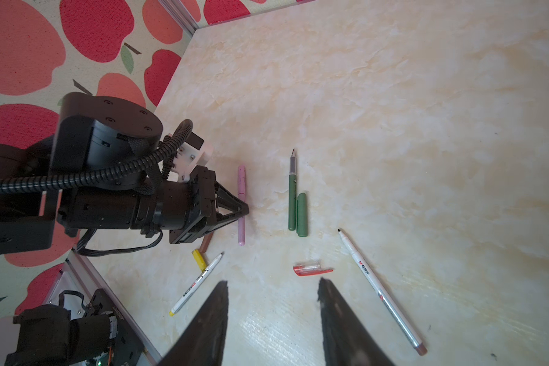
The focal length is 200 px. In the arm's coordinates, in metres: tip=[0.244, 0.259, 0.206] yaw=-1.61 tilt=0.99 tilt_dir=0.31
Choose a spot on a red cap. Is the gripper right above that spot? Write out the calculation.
Red cap: at (310, 269)
Spot straight below the gripper: (343, 280)
Offset right in the image ≈ -0.041 m
Offset up in the image ≈ 0.013 m
Image right, in the arm's axes = (cos(yaw), sin(yaw)) = (cos(-1.61), sin(-1.61)) = (-0.039, -0.999)
Image up, in the arm's axes = (-sin(yaw), cos(yaw)) = (0.999, -0.039)
Move = offset right × image right + offset up × image up = -0.041 × (-0.039, -0.999) + 0.013 × (0.999, -0.039) = (0.015, 0.040) m
Goal = tip + move = (0.244, 0.259) + (0.015, 0.040) = (0.259, 0.299) m
Distance to move = √(0.015² + 0.040²) = 0.043 m
Lined up (within 0.02 m)? 0.043 ≥ 0.02, so no
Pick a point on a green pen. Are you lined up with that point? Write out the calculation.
Green pen: at (291, 203)
Spot straight below the gripper: (343, 280)
Offset right in the image ≈ -0.059 m
Offset up in the image ≈ 0.099 m
Image right, in the arm's axes = (cos(yaw), sin(yaw)) = (cos(-1.61), sin(-1.61)) = (-0.039, -0.999)
Image up, in the arm's axes = (-sin(yaw), cos(yaw)) = (0.999, -0.039)
Move = offset right × image right + offset up × image up = -0.059 × (-0.039, -0.999) + 0.099 × (0.999, -0.039) = (0.101, 0.055) m
Goal = tip + move = (0.244, 0.259) + (0.101, 0.055) = (0.345, 0.314) m
Distance to move = √(0.101² + 0.055²) = 0.115 m
Lined up (within 0.02 m)? 0.115 ≥ 0.02, so no
